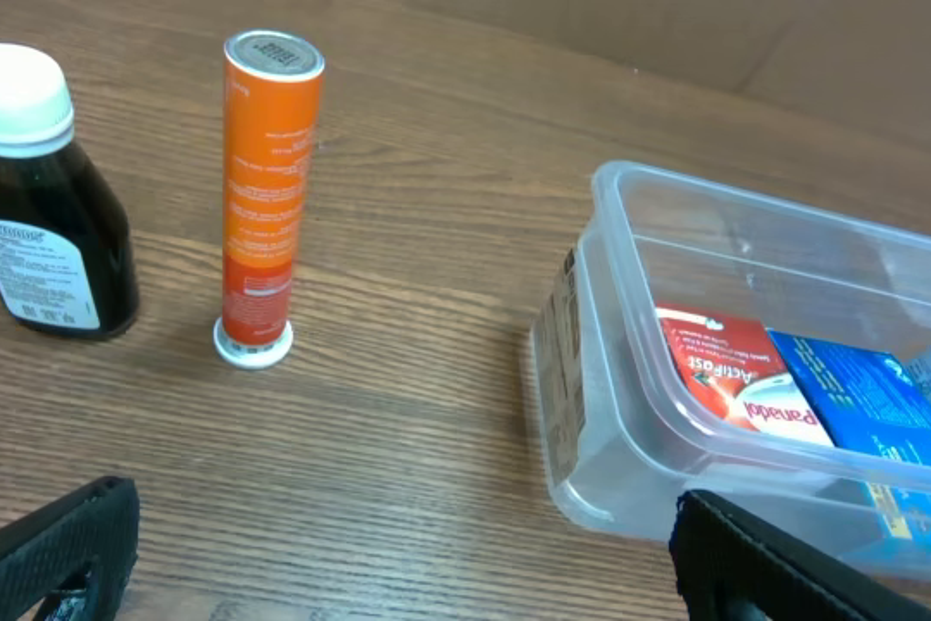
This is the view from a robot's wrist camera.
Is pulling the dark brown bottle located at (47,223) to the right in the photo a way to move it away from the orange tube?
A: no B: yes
A
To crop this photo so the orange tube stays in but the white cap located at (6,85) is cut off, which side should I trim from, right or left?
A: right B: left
B
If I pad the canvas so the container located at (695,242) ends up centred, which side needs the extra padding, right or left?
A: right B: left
A
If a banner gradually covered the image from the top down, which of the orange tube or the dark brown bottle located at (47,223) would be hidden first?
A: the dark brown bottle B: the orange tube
B
